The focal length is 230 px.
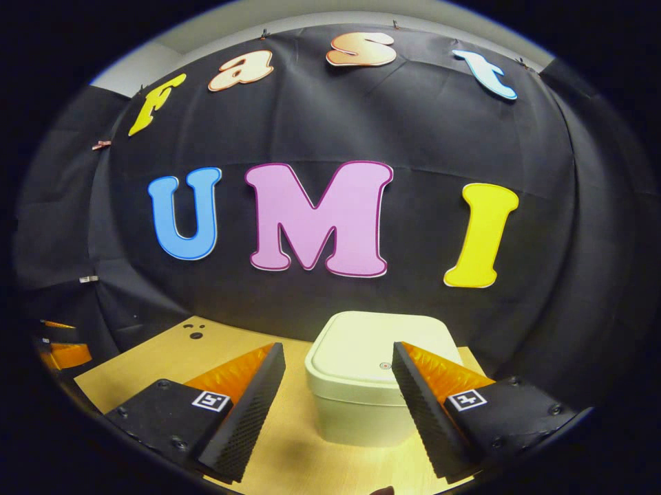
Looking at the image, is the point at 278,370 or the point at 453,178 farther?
the point at 453,178

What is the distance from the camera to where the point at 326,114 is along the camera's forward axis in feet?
1.419

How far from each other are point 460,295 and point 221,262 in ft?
2.238

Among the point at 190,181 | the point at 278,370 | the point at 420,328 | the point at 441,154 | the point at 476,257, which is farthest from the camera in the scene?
the point at 190,181

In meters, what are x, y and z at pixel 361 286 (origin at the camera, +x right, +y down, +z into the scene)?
(0.079, 0.111, 0.543)

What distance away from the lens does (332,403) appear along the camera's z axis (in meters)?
0.205

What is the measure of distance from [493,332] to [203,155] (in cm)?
107.6

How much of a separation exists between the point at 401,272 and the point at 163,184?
755mm

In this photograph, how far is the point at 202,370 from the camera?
472 mm

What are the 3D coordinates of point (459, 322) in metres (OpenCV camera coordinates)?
(0.376, 0.246, 0.529)

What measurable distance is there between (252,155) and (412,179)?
0.392 metres

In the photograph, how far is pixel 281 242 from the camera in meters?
0.536

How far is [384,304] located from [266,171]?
48.8 centimetres

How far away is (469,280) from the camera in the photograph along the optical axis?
0.476 m

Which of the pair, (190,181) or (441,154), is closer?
(441,154)

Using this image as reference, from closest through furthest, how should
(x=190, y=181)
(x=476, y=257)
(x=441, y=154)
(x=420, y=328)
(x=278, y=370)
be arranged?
(x=278, y=370) < (x=420, y=328) < (x=441, y=154) < (x=476, y=257) < (x=190, y=181)

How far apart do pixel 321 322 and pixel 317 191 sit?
16.50 inches

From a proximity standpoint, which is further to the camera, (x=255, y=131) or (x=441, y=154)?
(x=255, y=131)

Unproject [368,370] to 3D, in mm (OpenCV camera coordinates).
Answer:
(41, 158, 210)

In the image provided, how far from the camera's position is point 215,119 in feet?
1.551

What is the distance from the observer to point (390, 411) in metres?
0.187

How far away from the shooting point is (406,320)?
1.149ft

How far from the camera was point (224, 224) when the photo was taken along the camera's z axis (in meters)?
0.549
